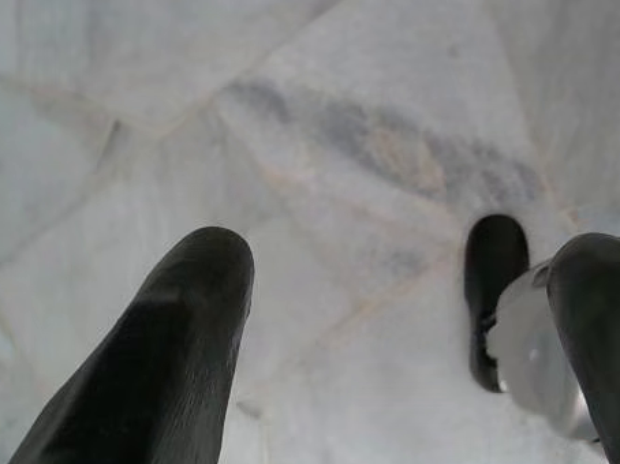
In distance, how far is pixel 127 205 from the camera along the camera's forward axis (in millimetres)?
702

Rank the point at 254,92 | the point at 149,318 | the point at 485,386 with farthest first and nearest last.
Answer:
1. the point at 254,92
2. the point at 485,386
3. the point at 149,318

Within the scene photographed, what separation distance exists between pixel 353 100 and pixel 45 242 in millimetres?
422

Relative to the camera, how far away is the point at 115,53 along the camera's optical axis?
2.337 feet

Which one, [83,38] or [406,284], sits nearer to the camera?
[406,284]

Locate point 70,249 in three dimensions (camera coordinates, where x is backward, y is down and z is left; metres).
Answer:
(-0.718, 0.021, 0.294)

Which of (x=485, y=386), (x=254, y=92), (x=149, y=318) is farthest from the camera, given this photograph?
(x=254, y=92)

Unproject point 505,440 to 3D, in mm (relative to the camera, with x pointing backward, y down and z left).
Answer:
(-601, 234, -220)

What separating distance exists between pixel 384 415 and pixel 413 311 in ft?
0.408

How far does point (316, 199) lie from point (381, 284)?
0.124 metres

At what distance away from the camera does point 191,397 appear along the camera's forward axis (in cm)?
7.0

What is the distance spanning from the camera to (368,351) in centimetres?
63.5

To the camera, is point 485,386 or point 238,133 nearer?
point 485,386

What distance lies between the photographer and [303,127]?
65.7 centimetres

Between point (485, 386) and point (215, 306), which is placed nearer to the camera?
point (215, 306)

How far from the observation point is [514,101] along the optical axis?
0.607 meters

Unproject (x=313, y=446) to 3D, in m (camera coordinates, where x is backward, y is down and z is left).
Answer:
(-0.647, 0.251, -0.005)

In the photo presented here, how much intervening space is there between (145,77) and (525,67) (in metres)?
0.452

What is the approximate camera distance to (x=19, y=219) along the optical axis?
29.00 inches

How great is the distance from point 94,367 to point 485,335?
571mm

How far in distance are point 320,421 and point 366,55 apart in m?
0.429

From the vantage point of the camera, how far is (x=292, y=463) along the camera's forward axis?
652mm

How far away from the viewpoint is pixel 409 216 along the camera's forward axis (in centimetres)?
62.8
